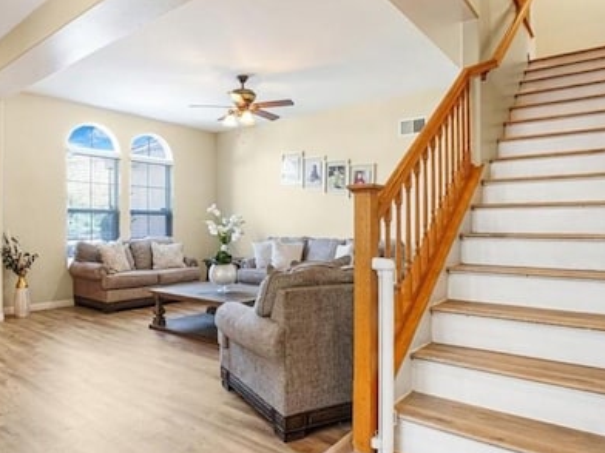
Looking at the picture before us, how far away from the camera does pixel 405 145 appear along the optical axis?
21.1 feet

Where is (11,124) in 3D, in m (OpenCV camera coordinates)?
(-3.94, -1.39, 5.71)

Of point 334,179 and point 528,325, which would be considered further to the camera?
point 334,179

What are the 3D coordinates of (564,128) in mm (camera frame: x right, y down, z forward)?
(1986, -751, 3599)

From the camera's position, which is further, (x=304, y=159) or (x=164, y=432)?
(x=304, y=159)

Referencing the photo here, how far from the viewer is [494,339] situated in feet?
7.34

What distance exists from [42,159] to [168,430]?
199 inches

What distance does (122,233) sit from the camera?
704 centimetres

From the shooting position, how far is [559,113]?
3800 millimetres

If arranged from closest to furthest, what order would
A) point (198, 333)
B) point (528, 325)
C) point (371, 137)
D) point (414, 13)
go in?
point (528, 325) < point (414, 13) < point (198, 333) < point (371, 137)

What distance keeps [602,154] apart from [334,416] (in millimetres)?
2413

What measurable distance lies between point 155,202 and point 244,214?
1636 mm

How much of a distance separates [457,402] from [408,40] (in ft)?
11.7

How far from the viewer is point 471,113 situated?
3204 millimetres

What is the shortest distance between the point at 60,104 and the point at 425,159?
5829mm

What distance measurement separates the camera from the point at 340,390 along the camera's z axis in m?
2.70

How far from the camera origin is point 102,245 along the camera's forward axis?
6.18m

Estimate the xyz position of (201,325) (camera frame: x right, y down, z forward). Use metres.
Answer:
(-1.18, 1.15, 5.04)

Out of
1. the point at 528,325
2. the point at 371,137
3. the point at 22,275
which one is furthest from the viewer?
the point at 371,137

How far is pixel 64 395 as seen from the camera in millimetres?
3004

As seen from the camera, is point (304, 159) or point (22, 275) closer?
point (22, 275)

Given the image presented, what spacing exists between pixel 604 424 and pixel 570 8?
5.75m

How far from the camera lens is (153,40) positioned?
426 cm
